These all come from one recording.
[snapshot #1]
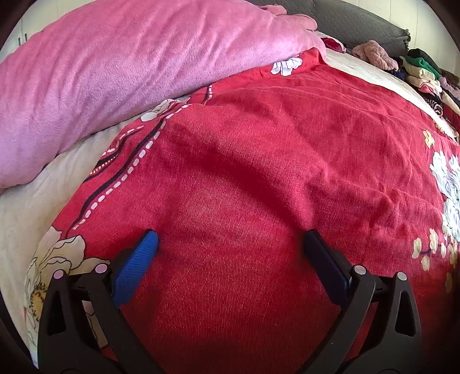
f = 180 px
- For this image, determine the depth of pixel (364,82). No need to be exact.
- 0.25 m.
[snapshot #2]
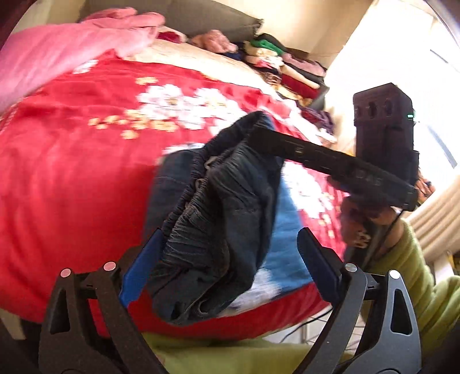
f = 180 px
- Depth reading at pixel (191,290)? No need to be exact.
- Around 0.10 m.
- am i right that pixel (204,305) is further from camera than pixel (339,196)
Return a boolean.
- false
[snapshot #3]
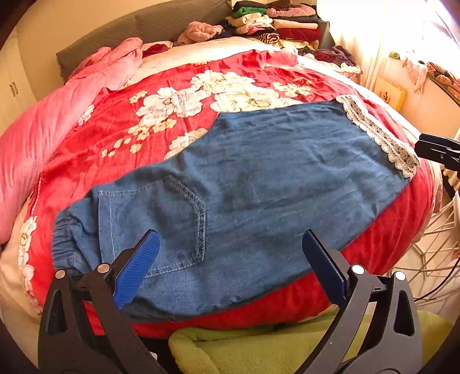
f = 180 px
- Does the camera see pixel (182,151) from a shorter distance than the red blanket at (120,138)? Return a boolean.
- true
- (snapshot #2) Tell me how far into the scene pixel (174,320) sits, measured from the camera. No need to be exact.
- The camera is 0.10 m from pixel (174,320).
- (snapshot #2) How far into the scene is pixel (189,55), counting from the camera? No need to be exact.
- It's 0.87 m away.
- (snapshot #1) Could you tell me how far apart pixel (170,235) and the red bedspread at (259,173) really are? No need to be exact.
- Around 0.06 m.
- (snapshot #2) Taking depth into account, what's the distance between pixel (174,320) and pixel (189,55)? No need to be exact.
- Best guess: 1.20 m.
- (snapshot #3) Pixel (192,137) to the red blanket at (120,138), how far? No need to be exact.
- 0.15 m or so.
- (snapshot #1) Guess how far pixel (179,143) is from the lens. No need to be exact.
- Its depth is about 0.11 m.
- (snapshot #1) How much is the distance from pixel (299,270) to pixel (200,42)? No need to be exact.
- Around 0.25 m, point to point.
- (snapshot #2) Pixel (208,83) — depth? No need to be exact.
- That's 0.46 m.
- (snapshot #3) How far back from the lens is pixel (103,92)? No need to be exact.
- That's 0.46 m.
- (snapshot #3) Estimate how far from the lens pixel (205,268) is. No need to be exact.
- 0.15 m or so.
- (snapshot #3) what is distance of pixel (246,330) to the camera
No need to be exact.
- About 0.15 m.
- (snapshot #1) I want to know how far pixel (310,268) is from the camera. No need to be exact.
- I'd estimate 0.08 m.
